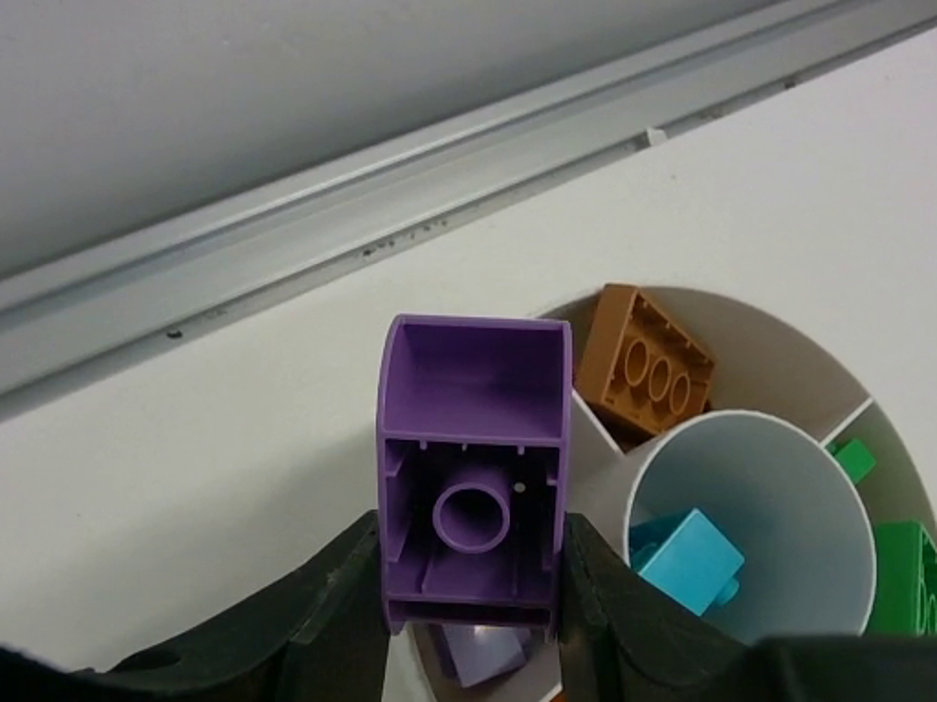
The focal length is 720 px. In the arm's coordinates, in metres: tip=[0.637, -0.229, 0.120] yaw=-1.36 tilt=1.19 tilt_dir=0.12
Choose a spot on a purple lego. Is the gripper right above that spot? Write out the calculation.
Purple lego: pixel (475, 440)
Where the gripper would land: (472, 528)
Error right in the picture ≈ -0.004 m
Error up in the picture ≈ 0.010 m
Picture right, in the arm's axes = (cos(yaw), sin(yaw)) = (cos(-1.36), sin(-1.36)) = (0.209, -0.978)
Picture up, in the arm's axes = (-sin(yaw), cos(yaw)) = (0.978, 0.209)
Move = error right × picture right + error up × picture up = -0.004 × (0.209, -0.978) + 0.010 × (0.978, 0.209) = (0.009, 0.006) m
Goal = tip + move = (0.637, -0.229) + (0.009, 0.006) = (0.646, -0.223) m
Length of the move = √(0.009² + 0.006²) = 0.011 m
Lined up (within 0.02 m)? 0.011 < 0.02, so yes
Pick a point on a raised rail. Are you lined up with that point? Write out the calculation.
Raised rail: pixel (367, 202)
Where the gripper would land: (472, 528)
Error right in the picture ≈ -0.024 m
Error up in the picture ≈ 0.164 m
Picture right, in the arm's axes = (cos(yaw), sin(yaw)) = (cos(-1.36), sin(-1.36)) = (0.209, -0.978)
Picture up, in the arm's axes = (-sin(yaw), cos(yaw)) = (0.978, 0.209)
Move = error right × picture right + error up × picture up = -0.024 × (0.209, -0.978) + 0.164 × (0.978, 0.209) = (0.155, 0.058) m
Goal = tip + move = (0.637, -0.229) + (0.155, 0.058) = (0.792, -0.171) m
Length of the move = √(0.155² + 0.058²) = 0.165 m
Lined up (within 0.02 m)? 0.165 ≥ 0.02, so no
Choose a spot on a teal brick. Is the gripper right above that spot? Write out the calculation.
Teal brick: pixel (694, 559)
Where the gripper would land: (472, 528)
Error right in the picture ≈ 0.060 m
Error up in the picture ≈ -0.003 m
Picture right, in the arm's axes = (cos(yaw), sin(yaw)) = (cos(-1.36), sin(-1.36)) = (0.209, -0.978)
Picture up, in the arm's axes = (-sin(yaw), cos(yaw)) = (0.978, 0.209)
Move = error right × picture right + error up × picture up = 0.060 × (0.209, -0.978) + (-0.003) × (0.978, 0.209) = (0.010, -0.059) m
Goal = tip + move = (0.637, -0.229) + (0.010, -0.059) = (0.647, -0.288) m
Length of the move = √(0.010² + (-0.059)²) = 0.060 m
Lined up (within 0.02 m)? 0.060 ≥ 0.02, so no
